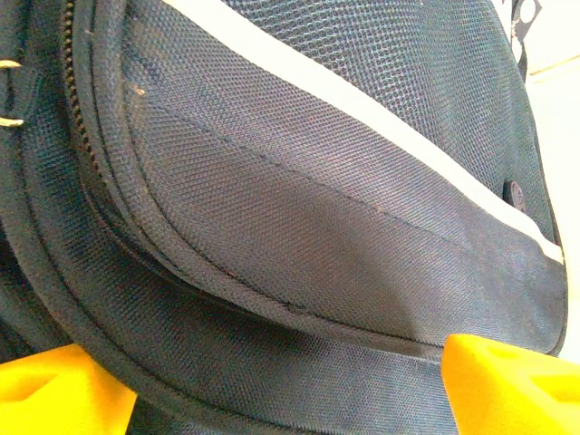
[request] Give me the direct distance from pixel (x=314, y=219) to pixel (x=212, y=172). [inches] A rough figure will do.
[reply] around 1 in
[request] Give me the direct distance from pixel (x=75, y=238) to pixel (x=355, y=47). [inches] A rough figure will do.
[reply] around 3 in
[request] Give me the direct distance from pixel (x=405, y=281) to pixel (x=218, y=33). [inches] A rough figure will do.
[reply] around 3 in
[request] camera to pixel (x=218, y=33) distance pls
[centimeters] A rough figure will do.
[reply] around 8 cm
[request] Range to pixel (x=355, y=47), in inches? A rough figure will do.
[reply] around 4 in
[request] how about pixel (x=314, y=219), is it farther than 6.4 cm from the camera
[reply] yes
